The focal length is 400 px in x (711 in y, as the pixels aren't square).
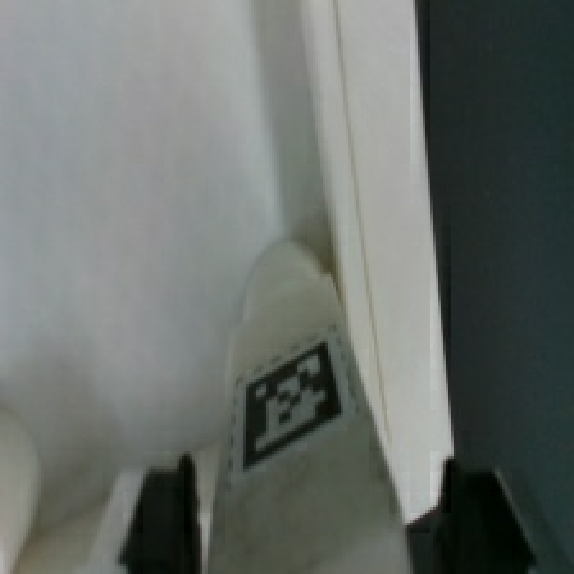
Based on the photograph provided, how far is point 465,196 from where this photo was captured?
0.152 m

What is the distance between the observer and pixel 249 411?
0.091m

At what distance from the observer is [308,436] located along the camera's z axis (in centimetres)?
7.8

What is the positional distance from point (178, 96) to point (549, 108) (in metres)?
0.133

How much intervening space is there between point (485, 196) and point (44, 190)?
156mm

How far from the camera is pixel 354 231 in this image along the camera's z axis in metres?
0.121

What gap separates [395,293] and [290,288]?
0.033 m

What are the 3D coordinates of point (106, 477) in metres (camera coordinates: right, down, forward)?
(-0.071, 0.042, 0.156)

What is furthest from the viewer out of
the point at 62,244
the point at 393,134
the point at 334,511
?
the point at 62,244

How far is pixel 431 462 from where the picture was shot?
137mm

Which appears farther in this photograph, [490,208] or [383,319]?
[490,208]

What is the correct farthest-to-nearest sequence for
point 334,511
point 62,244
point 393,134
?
point 62,244
point 393,134
point 334,511

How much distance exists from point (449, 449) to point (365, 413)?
7.5 cm

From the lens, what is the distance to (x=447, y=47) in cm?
14.1

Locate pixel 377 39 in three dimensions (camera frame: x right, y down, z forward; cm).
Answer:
(2.4, -3.8, 11.2)

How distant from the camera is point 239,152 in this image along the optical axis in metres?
0.139

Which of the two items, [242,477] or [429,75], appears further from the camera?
[429,75]

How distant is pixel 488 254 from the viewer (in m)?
0.157

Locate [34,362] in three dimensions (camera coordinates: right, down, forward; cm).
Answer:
(-9.2, 1.6, 14.6)

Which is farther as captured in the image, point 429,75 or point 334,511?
point 429,75

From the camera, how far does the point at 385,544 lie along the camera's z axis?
0.060m

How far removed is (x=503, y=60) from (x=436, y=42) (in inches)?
1.00

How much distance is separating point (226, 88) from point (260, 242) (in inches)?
1.25
